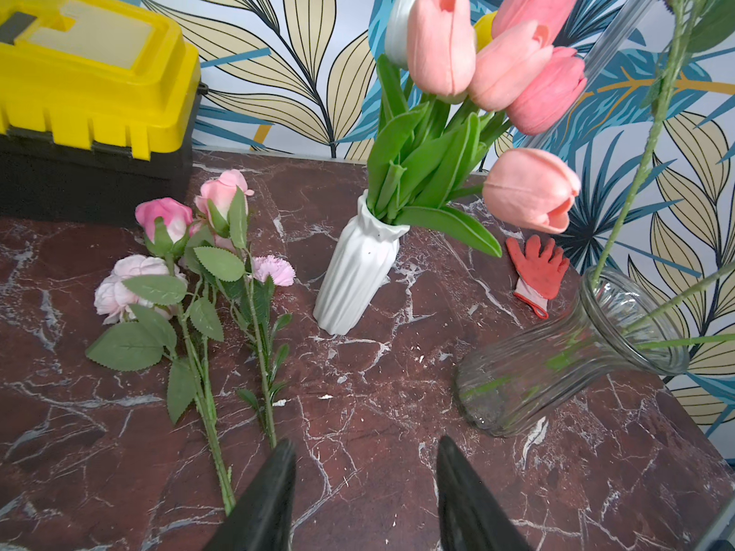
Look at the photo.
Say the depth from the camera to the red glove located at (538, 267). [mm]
Around 643 millimetres.

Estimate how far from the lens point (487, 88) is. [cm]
I'd say 17.4 centimetres.

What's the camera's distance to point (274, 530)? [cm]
Around 7.5 centimetres.

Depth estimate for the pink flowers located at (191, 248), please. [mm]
313 millimetres or so.

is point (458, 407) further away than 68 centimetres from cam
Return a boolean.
False

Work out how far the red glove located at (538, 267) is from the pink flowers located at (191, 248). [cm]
It's about 62.8 centimetres.

